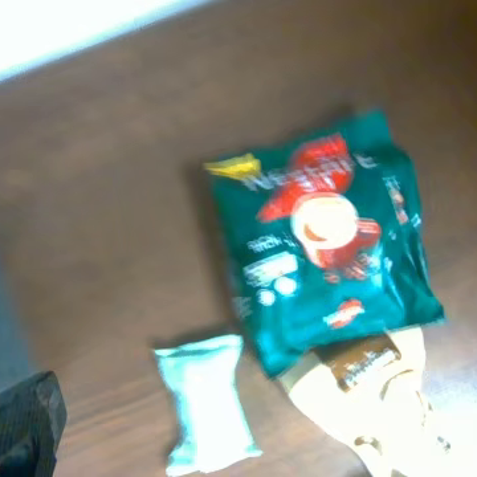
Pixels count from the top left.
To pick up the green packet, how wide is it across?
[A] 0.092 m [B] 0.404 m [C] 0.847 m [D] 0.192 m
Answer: D
